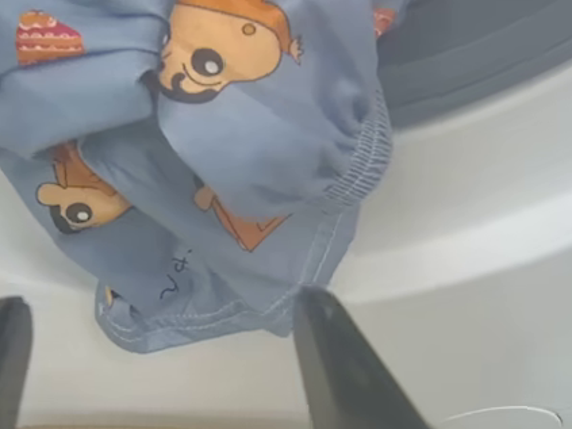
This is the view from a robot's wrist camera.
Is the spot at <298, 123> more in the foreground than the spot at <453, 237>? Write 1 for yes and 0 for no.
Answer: 1
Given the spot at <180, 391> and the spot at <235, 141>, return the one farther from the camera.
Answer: spot at <180, 391>
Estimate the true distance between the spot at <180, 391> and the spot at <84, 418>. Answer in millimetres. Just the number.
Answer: 55
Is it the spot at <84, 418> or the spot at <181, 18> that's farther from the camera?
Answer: spot at <84, 418>
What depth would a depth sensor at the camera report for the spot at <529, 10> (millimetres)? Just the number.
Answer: 234
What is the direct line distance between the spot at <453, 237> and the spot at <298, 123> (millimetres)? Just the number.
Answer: 150
